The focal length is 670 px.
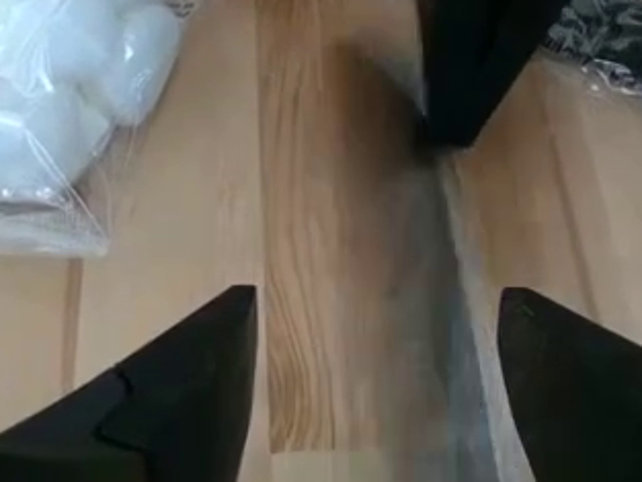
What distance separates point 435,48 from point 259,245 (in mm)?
67

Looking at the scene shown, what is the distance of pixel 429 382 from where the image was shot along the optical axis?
15.3cm

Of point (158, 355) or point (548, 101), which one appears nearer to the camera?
point (158, 355)

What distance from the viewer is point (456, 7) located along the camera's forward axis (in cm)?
15.9

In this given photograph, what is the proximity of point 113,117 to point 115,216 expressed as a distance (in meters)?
0.025

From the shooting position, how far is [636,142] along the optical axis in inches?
6.99

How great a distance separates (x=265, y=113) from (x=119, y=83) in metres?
0.039

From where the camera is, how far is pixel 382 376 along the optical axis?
0.153 m

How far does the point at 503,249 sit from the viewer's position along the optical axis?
16.5 centimetres

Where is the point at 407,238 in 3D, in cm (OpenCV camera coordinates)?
(2.1, -0.1, 16.6)

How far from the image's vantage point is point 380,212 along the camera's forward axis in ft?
0.553

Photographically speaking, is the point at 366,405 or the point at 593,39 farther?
the point at 593,39

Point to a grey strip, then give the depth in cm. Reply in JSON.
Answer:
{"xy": [464, 339], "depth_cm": 15.7}

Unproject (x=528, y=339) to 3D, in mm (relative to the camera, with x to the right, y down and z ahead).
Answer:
(29, 14, 94)

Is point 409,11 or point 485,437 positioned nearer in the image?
point 485,437

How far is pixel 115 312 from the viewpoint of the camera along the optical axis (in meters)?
0.157

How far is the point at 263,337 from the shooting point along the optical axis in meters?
0.156
